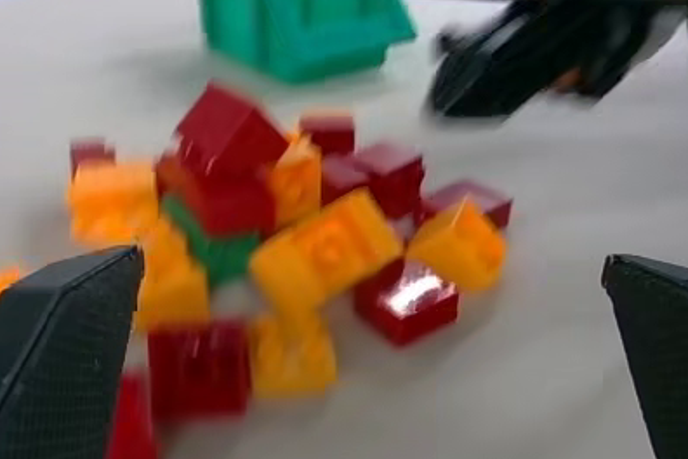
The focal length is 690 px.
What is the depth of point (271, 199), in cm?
28.2
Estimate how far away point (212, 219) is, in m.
0.273
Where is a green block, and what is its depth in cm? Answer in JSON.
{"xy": [223, 258], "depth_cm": 28.6}
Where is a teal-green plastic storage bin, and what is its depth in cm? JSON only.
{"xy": [258, 18], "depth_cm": 54.8}
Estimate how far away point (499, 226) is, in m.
0.327
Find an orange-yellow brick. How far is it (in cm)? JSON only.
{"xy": [457, 244], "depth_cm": 26.8}
